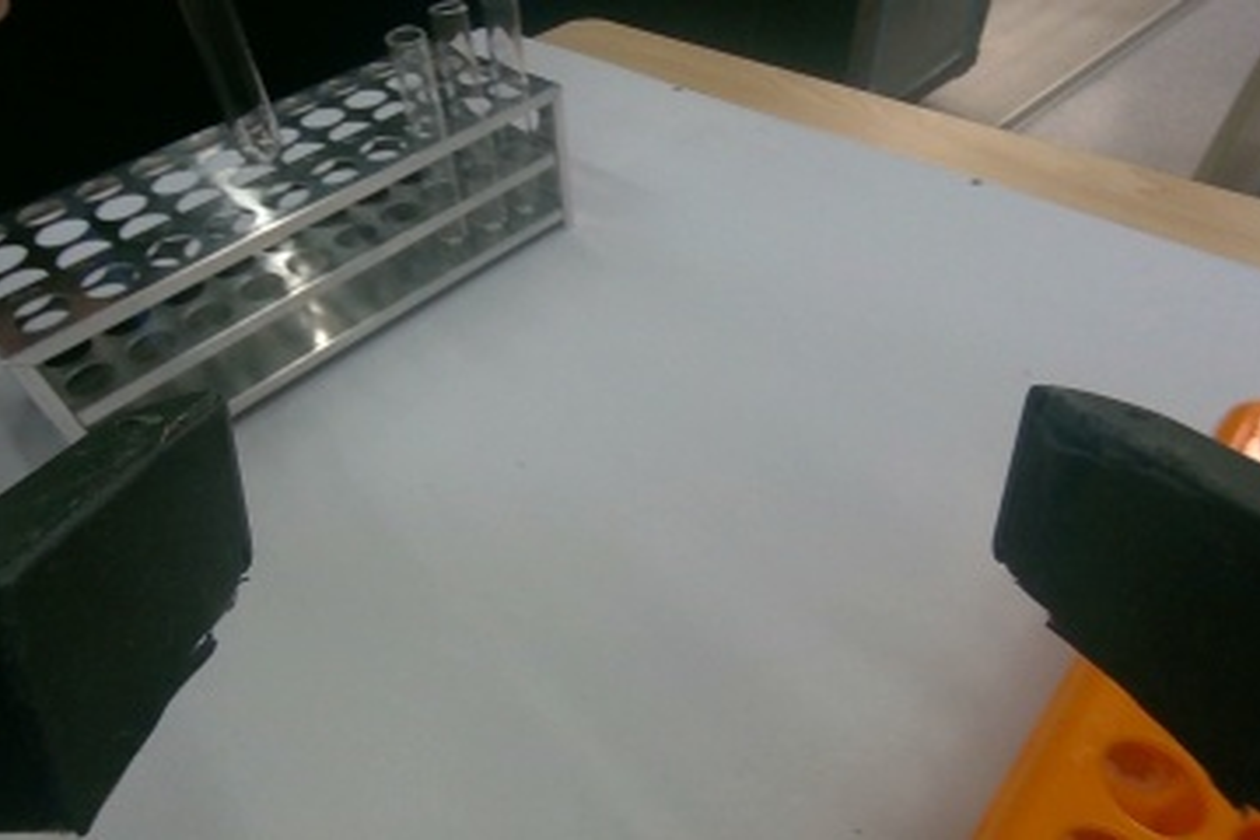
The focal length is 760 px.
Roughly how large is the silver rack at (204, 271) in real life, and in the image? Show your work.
Actual span ≈ 24.2 cm
Edge pixels: (5, 362), (557, 129)
Apparent span = sqrt((557 - 5)^2 + (362 - 129)^2) = 599 px
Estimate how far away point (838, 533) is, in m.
0.250
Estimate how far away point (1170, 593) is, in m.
0.066
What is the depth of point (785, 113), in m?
0.499
